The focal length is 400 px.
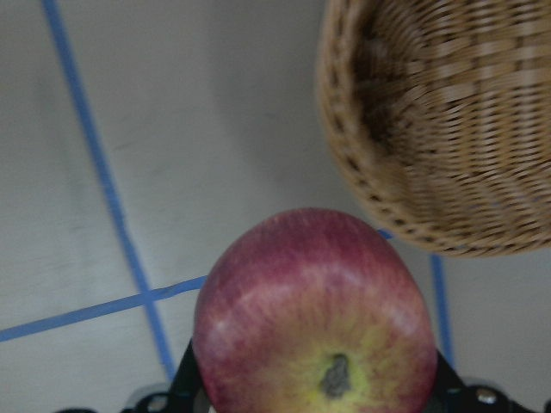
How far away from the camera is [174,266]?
12.45 inches

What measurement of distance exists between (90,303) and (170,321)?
64 mm

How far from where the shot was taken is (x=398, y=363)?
0.355ft

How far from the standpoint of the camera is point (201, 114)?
0.953ft

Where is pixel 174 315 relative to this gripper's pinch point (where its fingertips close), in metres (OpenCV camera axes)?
(-0.096, 0.031, 0.166)

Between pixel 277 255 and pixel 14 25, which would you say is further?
pixel 14 25

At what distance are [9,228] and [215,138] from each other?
16.9cm

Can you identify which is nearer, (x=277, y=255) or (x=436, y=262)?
(x=277, y=255)

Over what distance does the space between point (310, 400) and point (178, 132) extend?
22.7 cm

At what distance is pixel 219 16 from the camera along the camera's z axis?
0.906ft

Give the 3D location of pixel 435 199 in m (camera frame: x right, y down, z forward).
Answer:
(0.113, -0.005, 0.287)

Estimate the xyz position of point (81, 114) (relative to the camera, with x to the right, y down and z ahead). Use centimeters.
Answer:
(-13.9, -6.5, 28.4)

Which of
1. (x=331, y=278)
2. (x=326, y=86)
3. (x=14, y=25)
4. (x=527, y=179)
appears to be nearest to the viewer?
(x=331, y=278)

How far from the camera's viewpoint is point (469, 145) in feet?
1.003

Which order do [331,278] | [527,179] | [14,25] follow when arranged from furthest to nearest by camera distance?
[527,179], [14,25], [331,278]

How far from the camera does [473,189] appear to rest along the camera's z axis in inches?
11.78

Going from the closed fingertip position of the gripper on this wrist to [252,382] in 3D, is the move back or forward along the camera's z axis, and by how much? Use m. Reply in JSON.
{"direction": "back", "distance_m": 0.051}

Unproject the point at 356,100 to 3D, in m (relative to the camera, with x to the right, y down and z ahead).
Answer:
(0.058, -0.078, 0.292)

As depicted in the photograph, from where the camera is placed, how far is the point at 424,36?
285 mm

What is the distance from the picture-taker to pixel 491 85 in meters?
0.295

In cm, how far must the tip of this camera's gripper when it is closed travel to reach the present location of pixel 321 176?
17.0

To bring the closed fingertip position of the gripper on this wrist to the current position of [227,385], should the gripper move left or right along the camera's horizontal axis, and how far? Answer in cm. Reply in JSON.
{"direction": "left", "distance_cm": 2.6}

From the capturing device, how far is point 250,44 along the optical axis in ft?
0.925

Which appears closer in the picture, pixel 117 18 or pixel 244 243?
pixel 244 243

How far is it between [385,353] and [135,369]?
28.9cm

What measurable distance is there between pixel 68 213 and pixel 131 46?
131mm

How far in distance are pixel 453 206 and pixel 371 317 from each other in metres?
0.207
